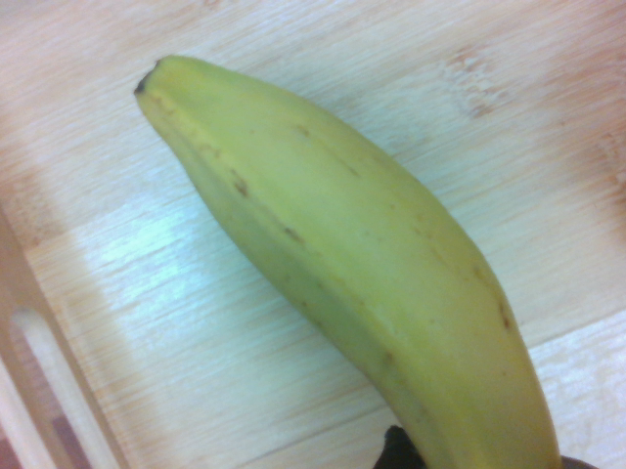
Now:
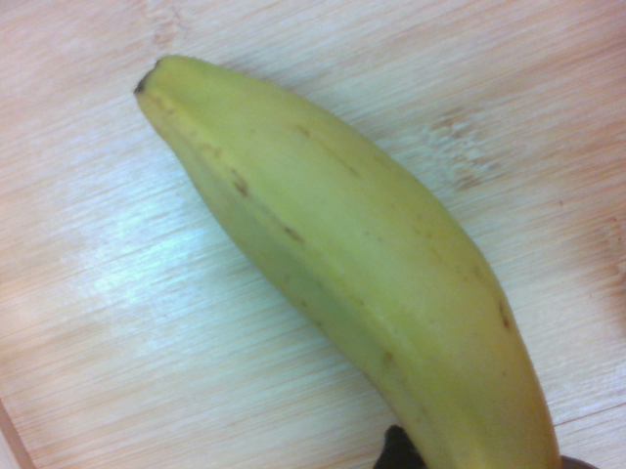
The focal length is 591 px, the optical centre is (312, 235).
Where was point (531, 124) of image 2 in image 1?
[532, 56]
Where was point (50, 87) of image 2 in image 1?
[114, 47]
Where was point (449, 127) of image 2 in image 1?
[462, 62]
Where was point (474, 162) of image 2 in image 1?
[486, 92]
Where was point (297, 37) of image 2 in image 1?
out of view
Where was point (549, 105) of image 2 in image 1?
[545, 38]
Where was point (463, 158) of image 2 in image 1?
[475, 89]
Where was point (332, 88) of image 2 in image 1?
[358, 34]
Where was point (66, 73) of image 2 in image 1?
[127, 35]
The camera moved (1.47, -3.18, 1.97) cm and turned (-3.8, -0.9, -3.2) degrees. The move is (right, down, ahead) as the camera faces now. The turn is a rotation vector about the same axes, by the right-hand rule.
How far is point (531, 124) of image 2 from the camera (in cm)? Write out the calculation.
Match in image 1: (532, 56)
Lens distortion: small
Corrected for the turn = (532, 56) rotated by (3.8, 0.9, 3.2) degrees = (559, 24)
Shift in y = 24 - 124 = -100 px
Pixels from centre = 24 - 235 = -211 px
Depth = (focal length * move down - pixels from centre * move ahead) / shift = (591 * (-3.18) - (-211) * 1.97) / (-100) = (-1879.38 - (-415.67)) / (-100) = -1463.71 / (-100) = 14.6 cm
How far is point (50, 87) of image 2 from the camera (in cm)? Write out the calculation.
Match in image 1: (114, 47)
Lens distortion: small
Corrected for the turn = (114, 47) rotated by (3.8, 0.9, 3.2) degrees = (132, -7)
Shift in y = -7 - 87 = -94 px
Pixels from centre = -7 - 235 = -242 px
Depth = (focal length * move down - pixels from centre * move ahead) / shift = (591 * (-3.18) - (-242) * 1.97) / (-94) = (-1879.38 - (-476.74)) / (-94) = -1402.64 / (-94) = 14.9 cm
